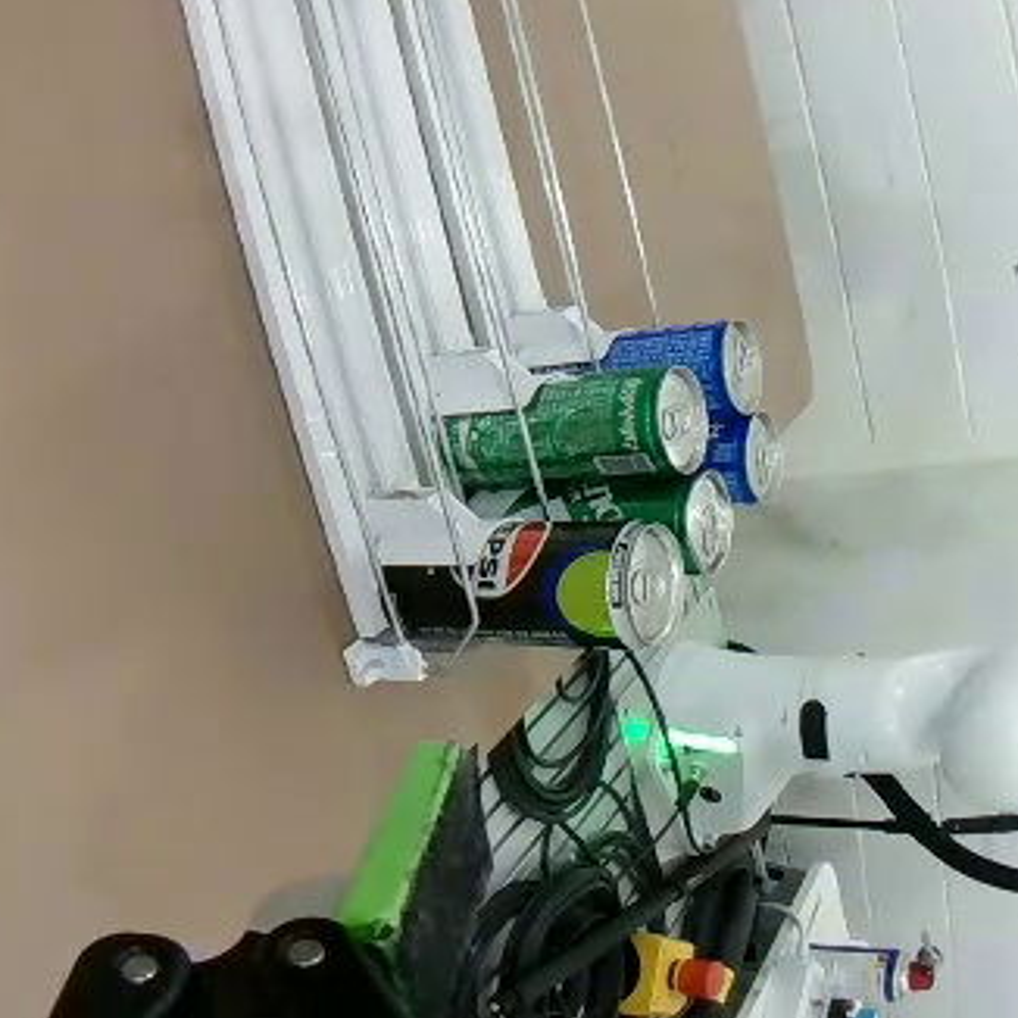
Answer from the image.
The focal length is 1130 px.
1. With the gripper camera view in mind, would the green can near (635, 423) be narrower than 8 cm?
Yes
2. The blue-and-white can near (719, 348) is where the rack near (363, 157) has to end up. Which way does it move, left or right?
right
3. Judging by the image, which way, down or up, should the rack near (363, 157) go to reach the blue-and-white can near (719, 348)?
down
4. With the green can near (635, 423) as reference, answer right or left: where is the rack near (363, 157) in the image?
left
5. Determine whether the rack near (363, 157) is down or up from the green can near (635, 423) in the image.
up
